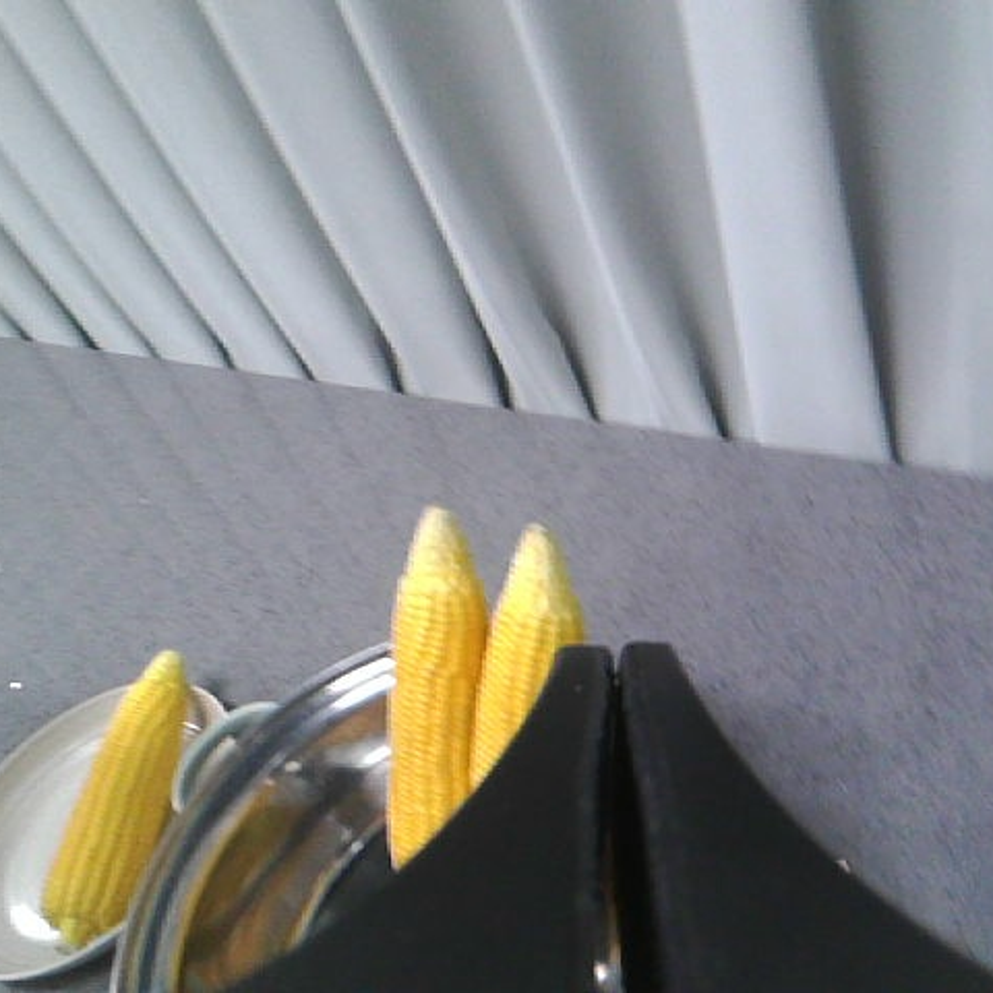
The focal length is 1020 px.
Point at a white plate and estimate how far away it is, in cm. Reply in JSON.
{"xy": [11, 822], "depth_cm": 67.1}
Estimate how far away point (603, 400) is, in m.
0.825
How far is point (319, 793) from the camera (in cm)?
49.5
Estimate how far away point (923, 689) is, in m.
0.563
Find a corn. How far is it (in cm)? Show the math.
Pixel: (116, 818)
Endpoints: (66, 941), (182, 666)
Size in the image = √((182 - 66)² + (941 - 666)²) = 298 px
Actual size ≈ 17.2 cm
Depth = focal length · actual size / size in the image = 1020 · 17.2 / 298 = 58.9 cm
